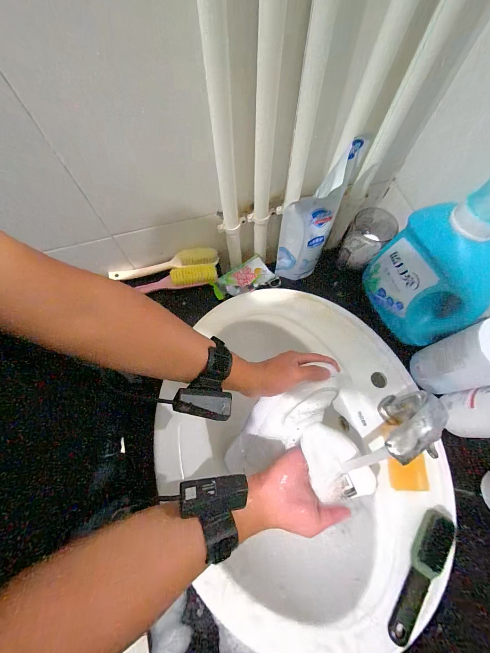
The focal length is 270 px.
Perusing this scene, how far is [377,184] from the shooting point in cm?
50.3

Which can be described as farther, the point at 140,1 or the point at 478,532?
the point at 478,532

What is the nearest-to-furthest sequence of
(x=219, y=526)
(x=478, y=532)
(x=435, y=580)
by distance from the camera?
(x=219, y=526) < (x=435, y=580) < (x=478, y=532)

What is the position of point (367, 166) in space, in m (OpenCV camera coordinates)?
(0.193, -0.253, 0.429)

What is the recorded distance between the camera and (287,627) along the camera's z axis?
362 mm

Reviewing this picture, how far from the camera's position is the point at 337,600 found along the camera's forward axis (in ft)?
1.252

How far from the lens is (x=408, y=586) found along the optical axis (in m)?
0.371

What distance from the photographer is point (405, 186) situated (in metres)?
0.515

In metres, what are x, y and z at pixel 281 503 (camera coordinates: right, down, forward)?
(0.044, 0.216, 0.333)

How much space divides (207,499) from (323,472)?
180 millimetres

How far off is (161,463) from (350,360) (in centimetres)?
36.2

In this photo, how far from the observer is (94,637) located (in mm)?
219

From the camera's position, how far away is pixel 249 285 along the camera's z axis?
530 mm

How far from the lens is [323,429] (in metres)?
0.402

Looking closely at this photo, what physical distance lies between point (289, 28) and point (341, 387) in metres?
0.483

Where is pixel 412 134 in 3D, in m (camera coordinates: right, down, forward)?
(0.258, -0.295, 0.419)

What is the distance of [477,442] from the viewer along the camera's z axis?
1.562 feet

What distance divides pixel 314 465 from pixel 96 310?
1.117 ft

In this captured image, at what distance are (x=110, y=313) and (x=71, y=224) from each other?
0.255 m

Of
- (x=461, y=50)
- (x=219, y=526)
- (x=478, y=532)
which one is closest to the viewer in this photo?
(x=219, y=526)

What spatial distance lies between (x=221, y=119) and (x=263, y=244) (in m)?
0.210

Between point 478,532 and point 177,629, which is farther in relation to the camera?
point 478,532
